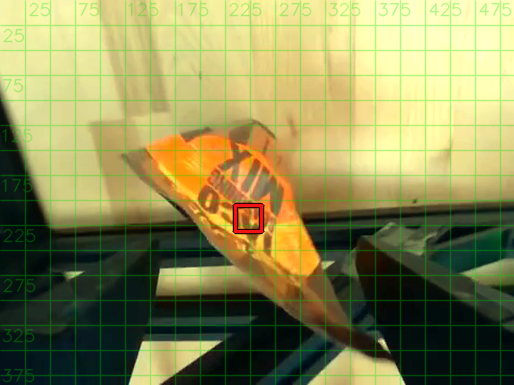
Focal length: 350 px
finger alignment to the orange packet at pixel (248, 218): Left by 5mm / up by 6mm.
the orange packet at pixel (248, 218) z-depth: 117mm.
